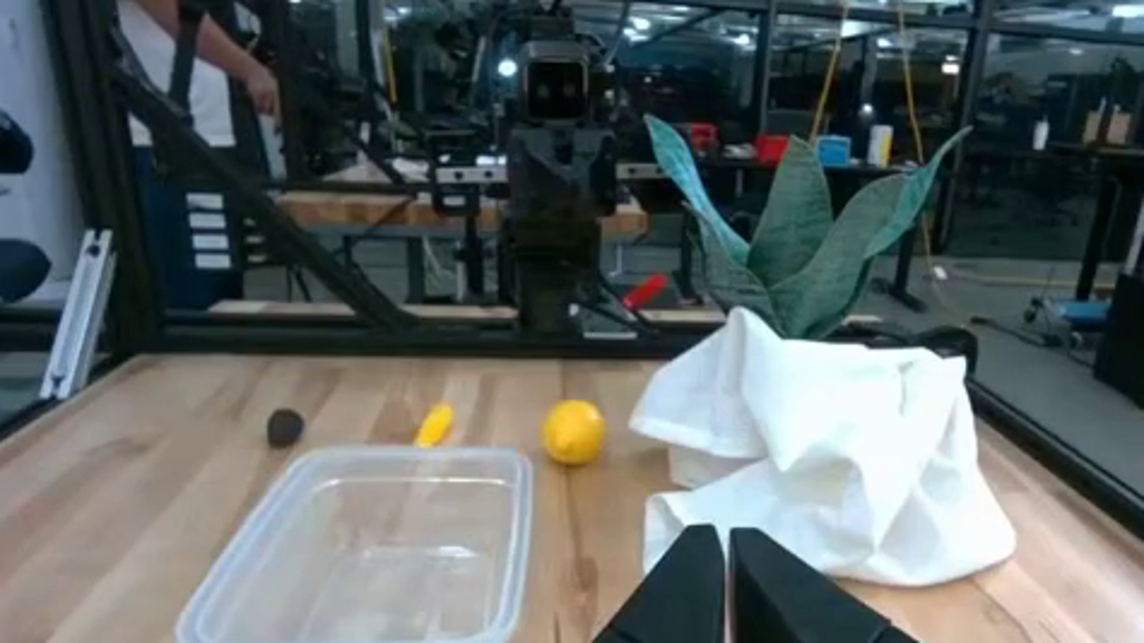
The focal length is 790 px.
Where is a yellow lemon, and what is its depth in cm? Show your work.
Position in the image: (572, 425)
Opposite edges: (573, 400), (573, 463)
Span in pixels = 463 − 400 = 63 px
Physical span ≈ 4.1 cm
Distance from the camera = focal length × physical span / span in pixels = 790 × 4.1 / 63 = 51.4 cm
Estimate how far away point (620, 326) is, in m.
0.763
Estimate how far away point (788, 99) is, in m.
3.867
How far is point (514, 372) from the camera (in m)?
0.686
